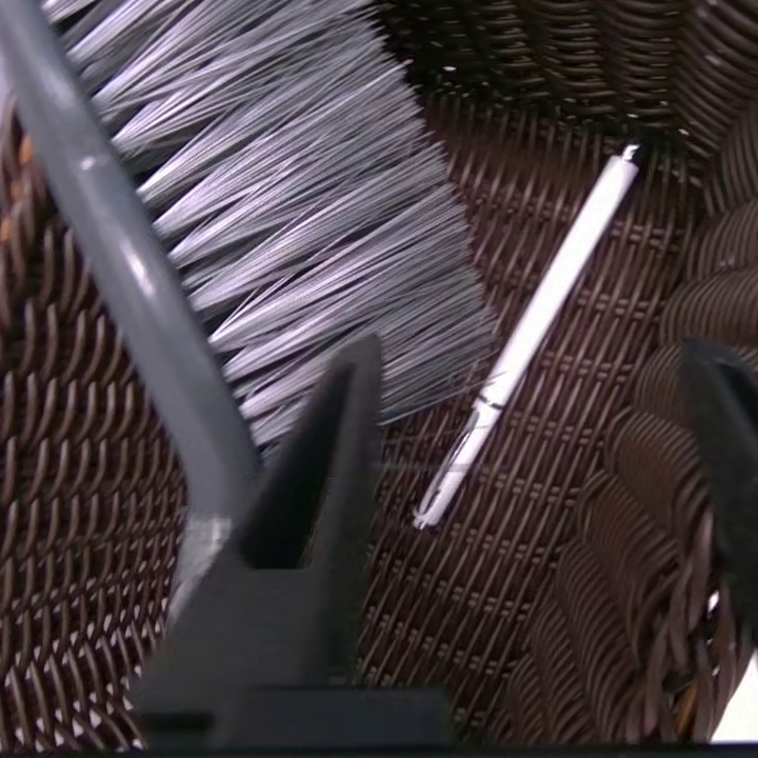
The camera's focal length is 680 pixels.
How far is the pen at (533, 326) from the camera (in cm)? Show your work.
True size ~ 14.3 cm
Opposite edges: (421, 529), (635, 143)
Apparent size = sqrt((635 - 421)**2 + (529 - 143)**2) = 441 px
Depth = focal length * true size / apparent size = 680 * 14.3 / 441 = 22.0 cm
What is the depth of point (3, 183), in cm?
15.6
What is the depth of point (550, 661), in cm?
18.6
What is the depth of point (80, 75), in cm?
12.1
